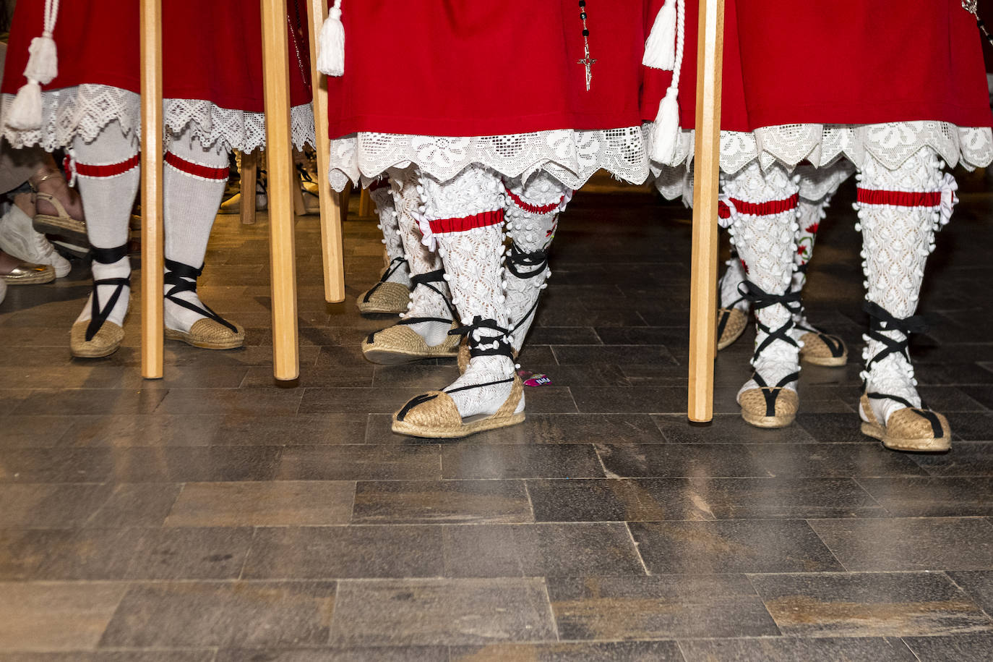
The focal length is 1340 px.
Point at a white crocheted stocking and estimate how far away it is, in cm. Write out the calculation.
Location: (899, 258)
Endpoints: (883, 419), (915, 153)
Size in the image = sqrt((915 - 883)^2 + (419 - 153)^2) = 268 px
Physical size: about 45.0 cm
Depth = focal length * physical size / size in the image = 1340 * 45.0 / 268 = 225.0 cm
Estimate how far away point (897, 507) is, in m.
2.050
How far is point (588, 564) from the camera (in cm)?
186.2
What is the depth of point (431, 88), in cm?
209.7
